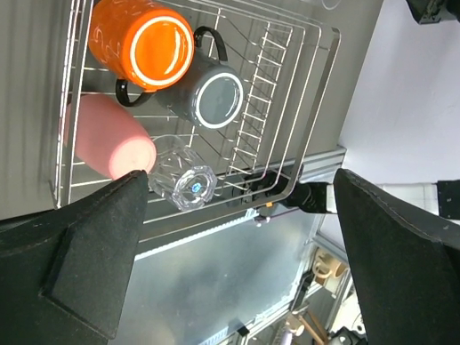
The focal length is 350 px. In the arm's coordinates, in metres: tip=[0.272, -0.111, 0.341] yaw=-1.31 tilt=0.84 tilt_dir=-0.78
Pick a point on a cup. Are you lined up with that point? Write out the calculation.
Cup: pixel (141, 38)
Going straight down, the gripper lands at: (27, 48)
Gap right in the image ~ 0.072 m
Gap up in the image ~ 0.015 m
Image right, in the arm's axes = (cos(yaw), sin(yaw)) = (cos(-1.31), sin(-1.31)) = (0.258, -0.966)
Image up, in the arm's axes = (-sin(yaw), cos(yaw)) = (0.966, 0.258)
Move = gap right * image right + gap up * image up = 0.072 * (0.258, -0.966) + 0.015 * (0.966, 0.258) = (0.033, -0.066) m
Target = tip + move = (0.272, -0.111) + (0.033, -0.066) = (0.305, -0.177) m
Length of the move = sqrt(0.033**2 + (-0.066)**2) = 0.074 m
Lined up (within 0.02 m)? 0.074 >= 0.02, so no
